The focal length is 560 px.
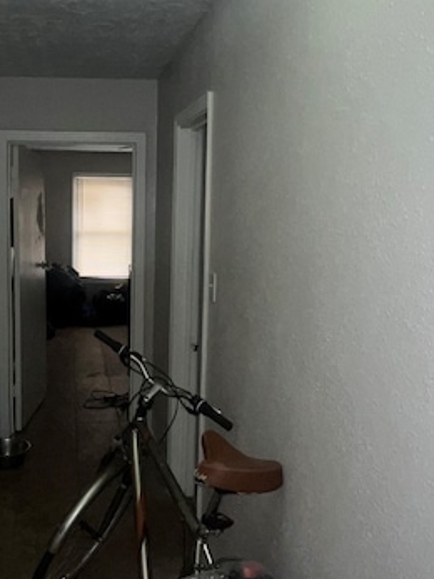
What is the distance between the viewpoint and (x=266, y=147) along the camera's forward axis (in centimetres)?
164

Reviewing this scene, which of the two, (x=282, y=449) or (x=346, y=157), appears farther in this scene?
(x=282, y=449)

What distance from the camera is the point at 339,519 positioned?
1212 mm

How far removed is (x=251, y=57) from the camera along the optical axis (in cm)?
176

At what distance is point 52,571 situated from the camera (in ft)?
7.73

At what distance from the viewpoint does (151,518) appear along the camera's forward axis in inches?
116

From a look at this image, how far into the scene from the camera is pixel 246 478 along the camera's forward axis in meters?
1.41

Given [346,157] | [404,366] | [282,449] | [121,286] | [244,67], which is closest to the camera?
[404,366]

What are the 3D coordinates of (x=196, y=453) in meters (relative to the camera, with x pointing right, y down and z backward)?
(-0.13, 0.83, -2.91)

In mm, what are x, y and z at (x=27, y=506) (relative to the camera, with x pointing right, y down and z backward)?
(-1043, 1170, -2936)

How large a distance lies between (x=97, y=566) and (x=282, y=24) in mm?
2306

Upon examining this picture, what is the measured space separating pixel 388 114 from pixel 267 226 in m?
0.63

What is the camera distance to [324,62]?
127cm

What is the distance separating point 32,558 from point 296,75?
7.66 ft

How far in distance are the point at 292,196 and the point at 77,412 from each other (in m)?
3.39

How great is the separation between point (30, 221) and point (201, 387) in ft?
7.21

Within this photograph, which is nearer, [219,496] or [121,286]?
[219,496]

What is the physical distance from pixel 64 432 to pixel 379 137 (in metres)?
3.45

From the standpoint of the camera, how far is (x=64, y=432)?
3.93 meters

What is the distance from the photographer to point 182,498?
9.53ft

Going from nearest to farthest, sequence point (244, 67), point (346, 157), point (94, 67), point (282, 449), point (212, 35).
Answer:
point (346, 157) → point (282, 449) → point (244, 67) → point (212, 35) → point (94, 67)

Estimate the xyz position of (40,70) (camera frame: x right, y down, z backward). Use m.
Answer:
(-1.06, -1.30, -3.14)

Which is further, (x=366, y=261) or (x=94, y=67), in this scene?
(x=94, y=67)
